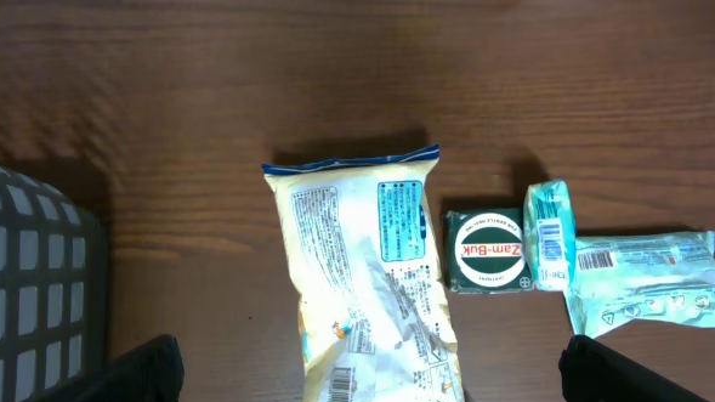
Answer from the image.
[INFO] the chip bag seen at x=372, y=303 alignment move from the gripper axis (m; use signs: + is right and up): (0.003, -0.103)
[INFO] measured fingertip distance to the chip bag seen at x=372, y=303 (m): 0.185
